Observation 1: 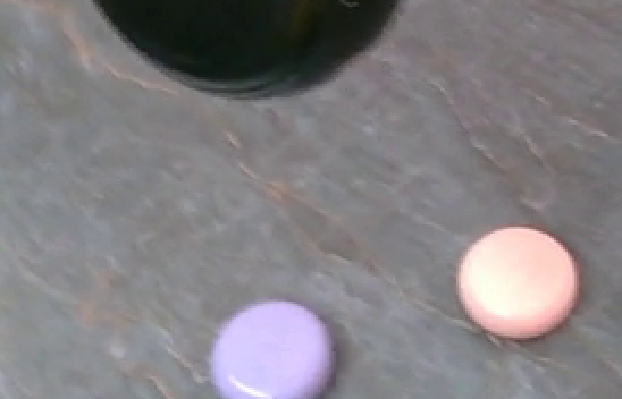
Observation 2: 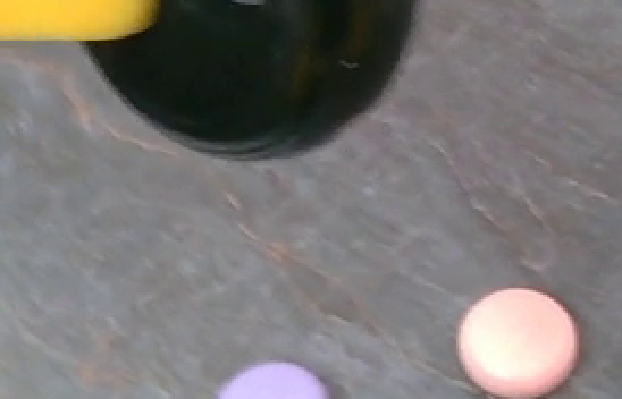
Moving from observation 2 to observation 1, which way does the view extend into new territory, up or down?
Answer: Down.
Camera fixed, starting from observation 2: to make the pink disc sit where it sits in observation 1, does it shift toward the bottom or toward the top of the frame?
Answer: Toward the top.
